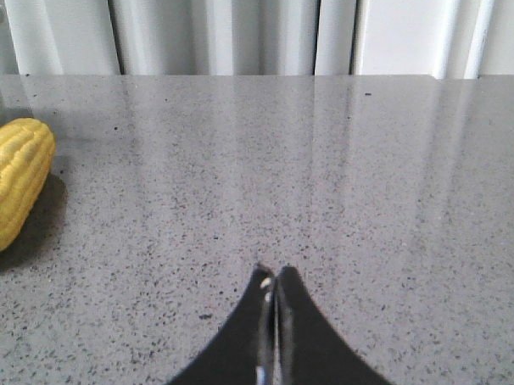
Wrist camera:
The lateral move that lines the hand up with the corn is 7 inches left.
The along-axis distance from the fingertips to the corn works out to 7 inches.
